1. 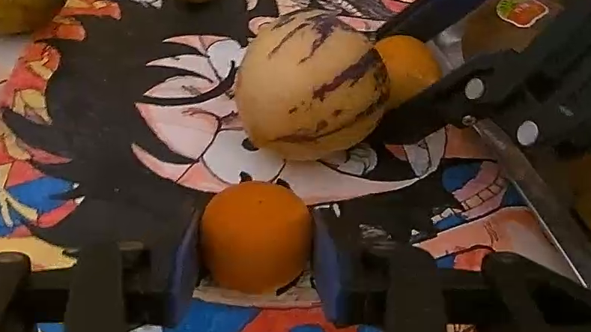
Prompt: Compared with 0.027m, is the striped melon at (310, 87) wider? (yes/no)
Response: Yes

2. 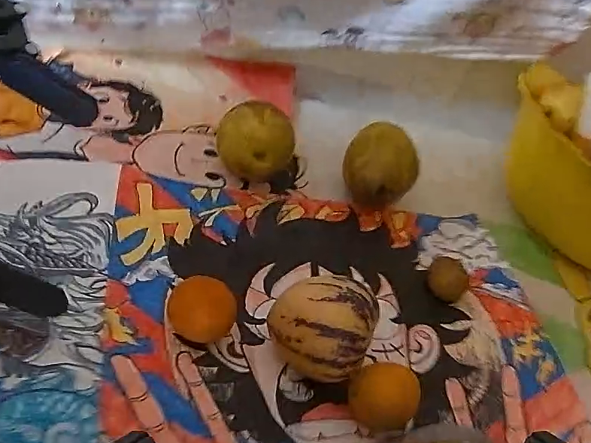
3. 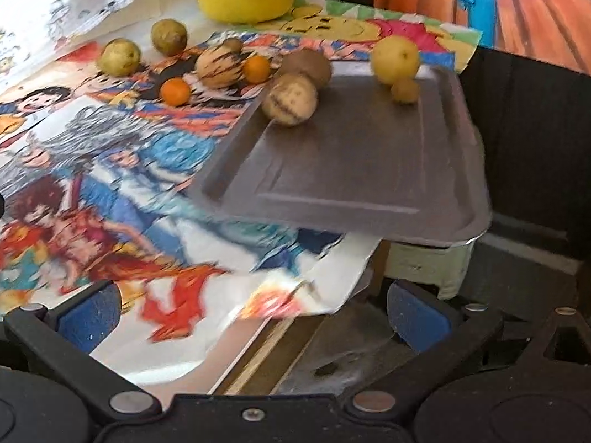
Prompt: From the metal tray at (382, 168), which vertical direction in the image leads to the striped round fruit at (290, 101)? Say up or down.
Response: up

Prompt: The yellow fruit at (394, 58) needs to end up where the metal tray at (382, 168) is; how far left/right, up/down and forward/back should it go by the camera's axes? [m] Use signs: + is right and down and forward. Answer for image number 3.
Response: [-0.044, +0.115, -0.081]

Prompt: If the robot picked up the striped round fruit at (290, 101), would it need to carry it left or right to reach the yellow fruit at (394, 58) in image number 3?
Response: right

